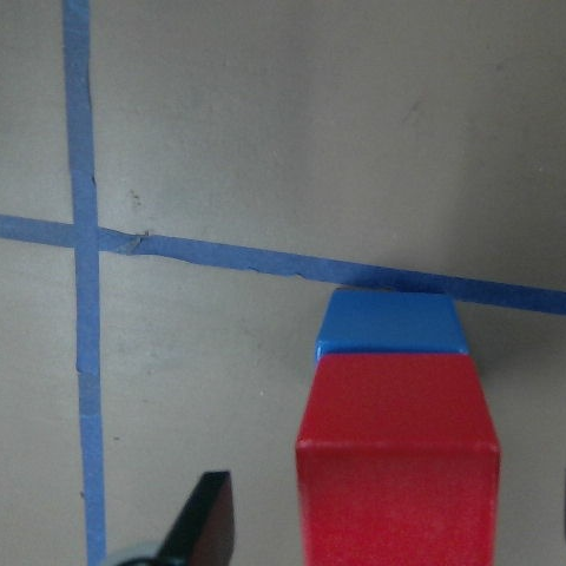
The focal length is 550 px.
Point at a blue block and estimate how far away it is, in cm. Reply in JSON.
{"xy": [364, 321], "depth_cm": 19.0}
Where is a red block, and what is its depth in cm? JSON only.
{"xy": [397, 447], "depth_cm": 13.1}
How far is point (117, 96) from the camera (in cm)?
20.2
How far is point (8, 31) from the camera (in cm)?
19.7
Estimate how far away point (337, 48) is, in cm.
19.2
